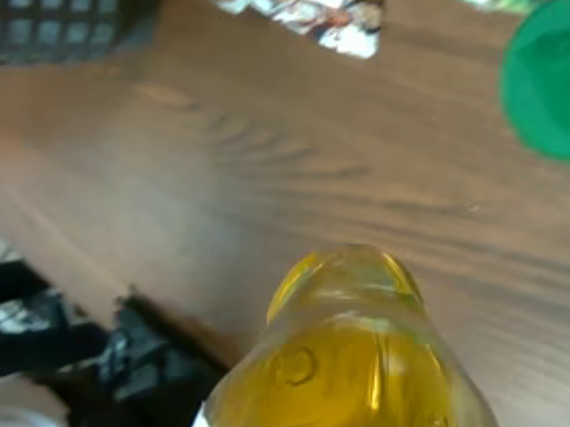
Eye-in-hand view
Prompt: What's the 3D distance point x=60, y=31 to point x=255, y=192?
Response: Straight line: 7.4 inches.

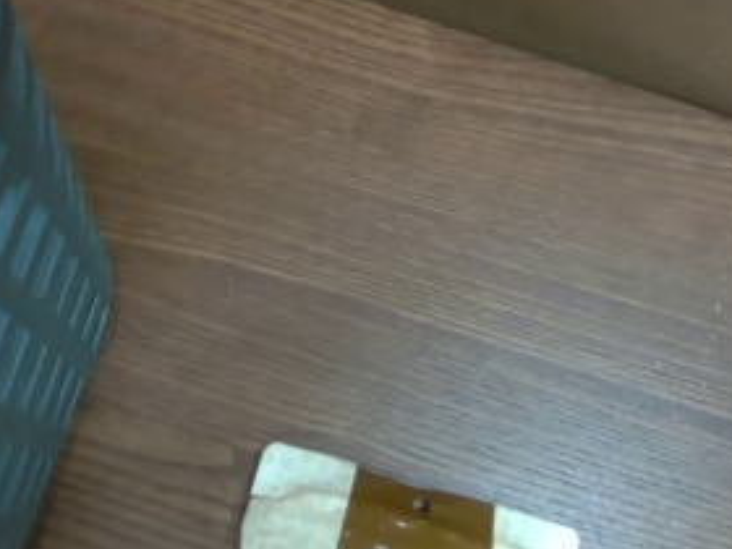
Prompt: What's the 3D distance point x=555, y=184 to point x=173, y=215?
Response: Straight line: 7.8 inches.

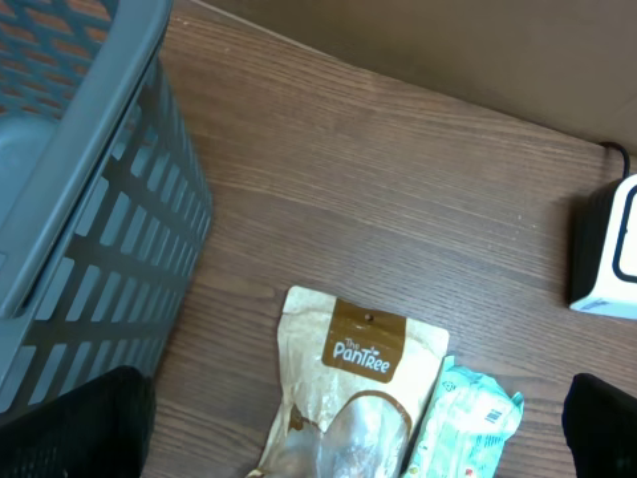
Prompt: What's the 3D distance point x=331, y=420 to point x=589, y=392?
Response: Straight line: 11.6 inches.

